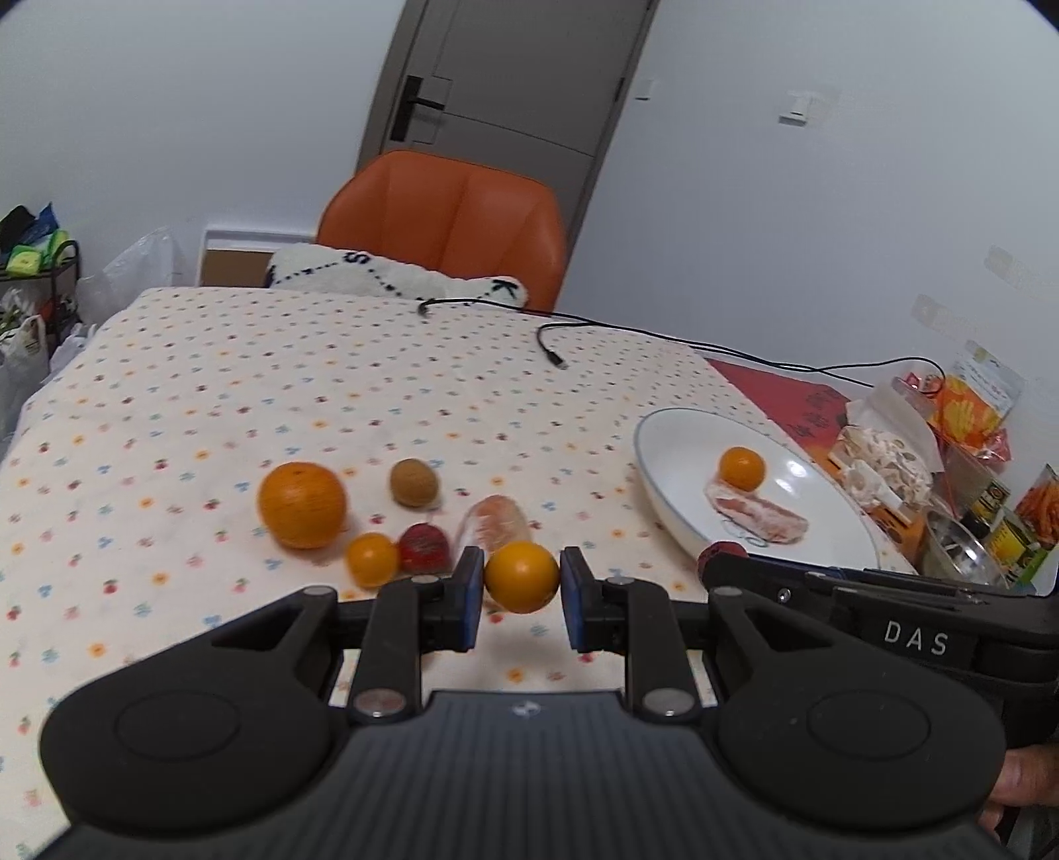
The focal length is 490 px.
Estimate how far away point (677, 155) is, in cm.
132.3
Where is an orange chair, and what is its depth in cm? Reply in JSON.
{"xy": [444, 222], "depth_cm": 90.0}
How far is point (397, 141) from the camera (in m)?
1.385
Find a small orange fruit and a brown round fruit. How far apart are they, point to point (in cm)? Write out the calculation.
Small orange fruit: pixel (521, 576), depth ~ 13.7 cm
Brown round fruit: pixel (414, 492), depth ~ 25.3 cm
Difference in the image plane ~ 5.8 cm
Depth difference = 25.3 - 13.7 = 11.6 cm
Total distance = sqrt(difference in the image plane**2 + depth difference**2) = sqrt(5.8**2 + 11.6**2) = 13.0 cm
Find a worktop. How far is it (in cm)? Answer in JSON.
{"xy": [199, 371], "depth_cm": 30.1}
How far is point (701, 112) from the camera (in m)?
1.206
